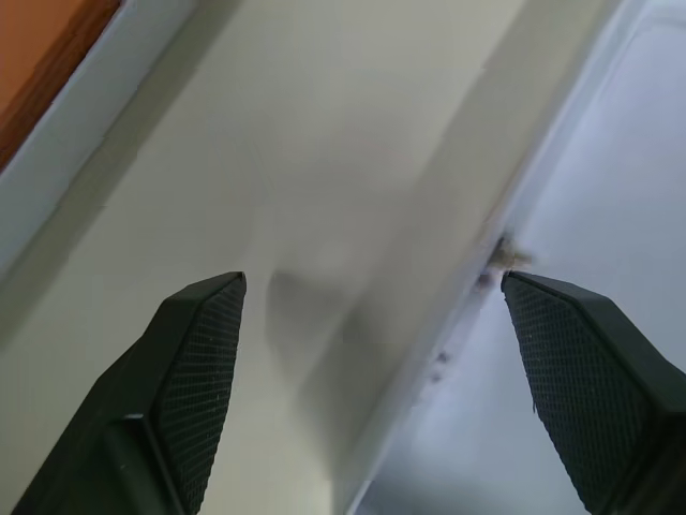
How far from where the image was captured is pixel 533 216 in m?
0.117

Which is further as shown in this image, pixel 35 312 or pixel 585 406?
pixel 35 312

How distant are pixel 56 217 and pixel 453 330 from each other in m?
0.115

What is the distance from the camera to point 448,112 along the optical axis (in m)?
0.127

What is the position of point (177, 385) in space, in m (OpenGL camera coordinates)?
(-0.023, -0.019, -0.062)

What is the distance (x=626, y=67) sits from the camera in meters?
0.123

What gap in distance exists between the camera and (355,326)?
0.370ft

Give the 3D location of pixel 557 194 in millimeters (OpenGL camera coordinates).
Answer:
(62, 17, -118)

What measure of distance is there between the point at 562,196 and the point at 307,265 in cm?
7.4

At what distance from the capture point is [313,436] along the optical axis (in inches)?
4.29

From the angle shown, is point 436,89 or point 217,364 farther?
point 436,89

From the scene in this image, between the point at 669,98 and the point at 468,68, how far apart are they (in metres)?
0.058

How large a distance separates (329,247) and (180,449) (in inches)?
2.62

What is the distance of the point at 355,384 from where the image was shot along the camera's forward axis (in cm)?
11.0

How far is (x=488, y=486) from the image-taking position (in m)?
0.104

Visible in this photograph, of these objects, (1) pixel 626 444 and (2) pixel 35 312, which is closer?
(1) pixel 626 444

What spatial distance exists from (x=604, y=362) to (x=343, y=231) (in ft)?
0.231

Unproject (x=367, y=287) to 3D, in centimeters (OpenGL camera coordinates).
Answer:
(0.8, -0.8, -11.5)

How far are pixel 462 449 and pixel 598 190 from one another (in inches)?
3.15

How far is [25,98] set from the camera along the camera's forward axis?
0.098 m

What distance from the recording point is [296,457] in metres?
0.108
